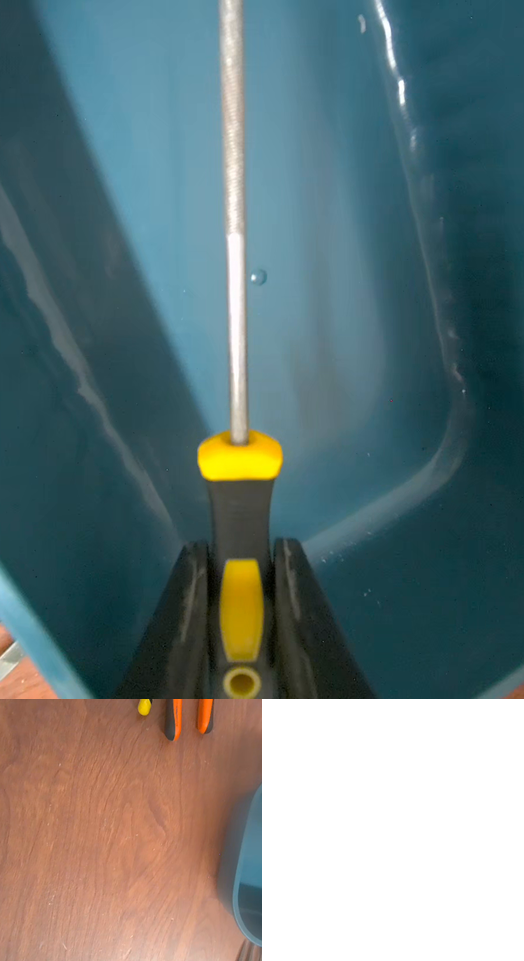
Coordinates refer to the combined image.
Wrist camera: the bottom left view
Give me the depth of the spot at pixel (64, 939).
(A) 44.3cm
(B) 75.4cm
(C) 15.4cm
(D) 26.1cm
D

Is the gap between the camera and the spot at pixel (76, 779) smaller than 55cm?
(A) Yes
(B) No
A

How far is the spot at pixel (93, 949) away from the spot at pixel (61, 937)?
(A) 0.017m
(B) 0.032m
B

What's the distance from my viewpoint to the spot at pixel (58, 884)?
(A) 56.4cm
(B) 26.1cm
B

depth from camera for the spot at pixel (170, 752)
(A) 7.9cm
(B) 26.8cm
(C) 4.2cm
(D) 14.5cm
B

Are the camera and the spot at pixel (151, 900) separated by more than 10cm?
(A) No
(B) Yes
B

